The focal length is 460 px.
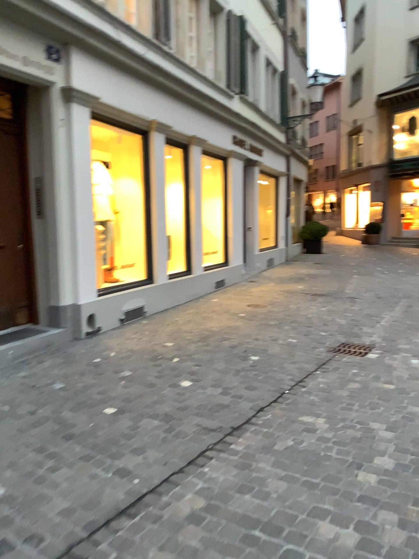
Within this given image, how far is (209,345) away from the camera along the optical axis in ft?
16.4

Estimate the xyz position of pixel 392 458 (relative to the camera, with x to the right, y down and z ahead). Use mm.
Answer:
(1030, 1035, 2572)

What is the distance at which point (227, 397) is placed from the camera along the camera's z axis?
3594 mm

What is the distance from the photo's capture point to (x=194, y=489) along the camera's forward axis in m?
2.37

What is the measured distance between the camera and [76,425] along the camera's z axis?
308 cm

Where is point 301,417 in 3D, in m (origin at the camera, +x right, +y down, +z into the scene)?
(0.64, 1.00, 3.20)

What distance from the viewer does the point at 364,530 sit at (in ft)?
6.54

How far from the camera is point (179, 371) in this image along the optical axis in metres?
4.17

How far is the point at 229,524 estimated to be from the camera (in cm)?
208

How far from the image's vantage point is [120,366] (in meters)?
4.26

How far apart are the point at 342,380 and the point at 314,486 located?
169 centimetres

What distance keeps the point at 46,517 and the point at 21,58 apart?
3.94 meters

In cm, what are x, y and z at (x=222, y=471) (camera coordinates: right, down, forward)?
(8, 109, 253)

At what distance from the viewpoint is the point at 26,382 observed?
152 inches

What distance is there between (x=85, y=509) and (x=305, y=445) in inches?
51.8

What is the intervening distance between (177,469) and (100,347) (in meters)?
2.52
